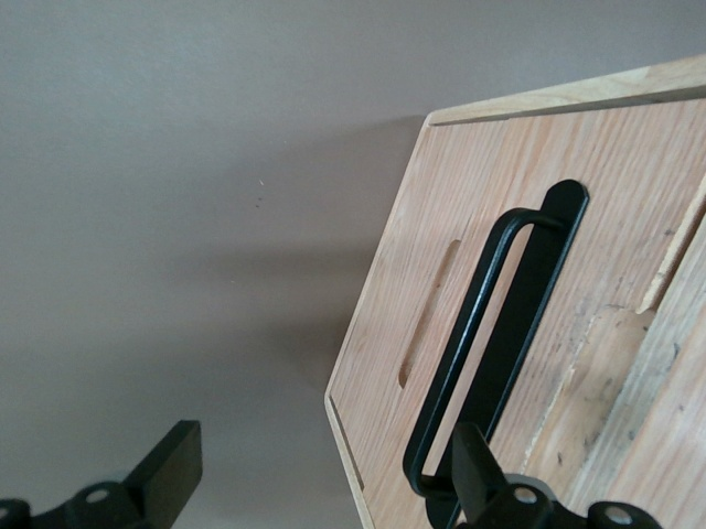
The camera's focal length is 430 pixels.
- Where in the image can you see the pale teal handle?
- I don't see a pale teal handle.
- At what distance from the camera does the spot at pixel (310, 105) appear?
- 41.3 cm
